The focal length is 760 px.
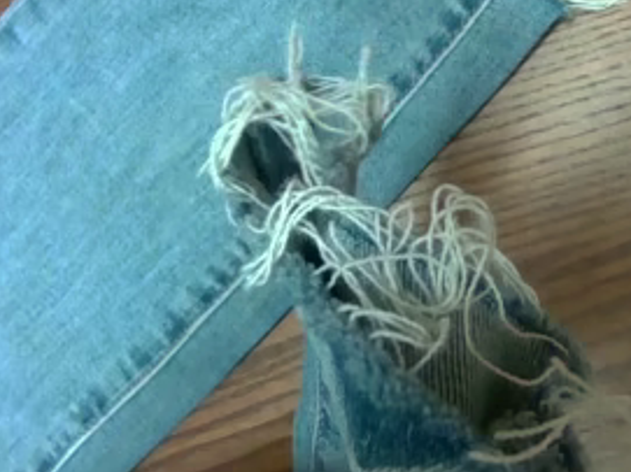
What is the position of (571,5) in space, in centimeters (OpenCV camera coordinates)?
(8.3, -7.5, 23.7)

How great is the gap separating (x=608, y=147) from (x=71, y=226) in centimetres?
20.5

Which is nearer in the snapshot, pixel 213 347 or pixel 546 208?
pixel 546 208

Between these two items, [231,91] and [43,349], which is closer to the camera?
[231,91]

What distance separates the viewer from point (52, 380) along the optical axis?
0.322 meters

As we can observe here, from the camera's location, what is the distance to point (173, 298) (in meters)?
0.299

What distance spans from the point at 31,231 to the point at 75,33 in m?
0.079

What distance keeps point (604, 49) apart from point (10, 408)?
270 millimetres

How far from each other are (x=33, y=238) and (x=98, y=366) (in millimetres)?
57

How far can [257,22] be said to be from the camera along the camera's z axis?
0.277 metres

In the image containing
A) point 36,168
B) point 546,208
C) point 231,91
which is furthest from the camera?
point 36,168

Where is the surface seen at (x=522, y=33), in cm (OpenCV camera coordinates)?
(6.9, -6.7, 24.3)

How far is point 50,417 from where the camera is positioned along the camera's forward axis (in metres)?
0.324

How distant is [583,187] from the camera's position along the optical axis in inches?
9.42

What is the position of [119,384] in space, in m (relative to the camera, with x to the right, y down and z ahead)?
(-0.074, 0.058, 0.311)

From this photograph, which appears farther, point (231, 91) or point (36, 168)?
point (36, 168)

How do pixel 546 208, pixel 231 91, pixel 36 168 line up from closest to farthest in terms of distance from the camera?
1. pixel 546 208
2. pixel 231 91
3. pixel 36 168

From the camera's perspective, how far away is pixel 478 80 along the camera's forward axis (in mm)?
249

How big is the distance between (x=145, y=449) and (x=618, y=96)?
22.1cm

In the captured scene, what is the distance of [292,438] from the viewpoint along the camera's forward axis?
0.938ft

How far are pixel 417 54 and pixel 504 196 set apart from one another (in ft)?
0.184

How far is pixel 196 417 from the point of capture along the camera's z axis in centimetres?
30.0

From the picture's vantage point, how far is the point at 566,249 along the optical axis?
0.797ft
